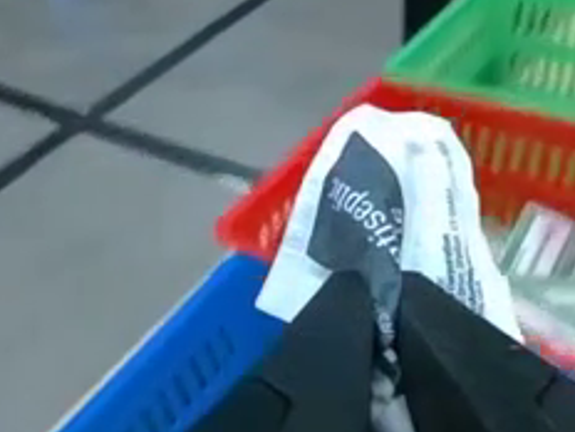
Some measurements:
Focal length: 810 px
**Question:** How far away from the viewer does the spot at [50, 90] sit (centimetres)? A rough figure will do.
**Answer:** Estimated at 231 centimetres.

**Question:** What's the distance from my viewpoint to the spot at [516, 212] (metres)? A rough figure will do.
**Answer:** Maybe 0.31 metres.

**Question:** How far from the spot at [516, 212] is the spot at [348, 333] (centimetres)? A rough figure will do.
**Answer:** Roughly 24 centimetres.

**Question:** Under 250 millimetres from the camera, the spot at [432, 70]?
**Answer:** no

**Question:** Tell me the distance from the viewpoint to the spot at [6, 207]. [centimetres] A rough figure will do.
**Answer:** About 189 centimetres.

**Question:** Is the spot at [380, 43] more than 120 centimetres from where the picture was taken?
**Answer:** yes

